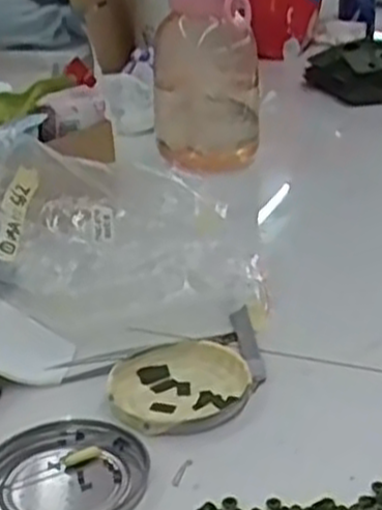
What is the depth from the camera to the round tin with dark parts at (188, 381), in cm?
47.4
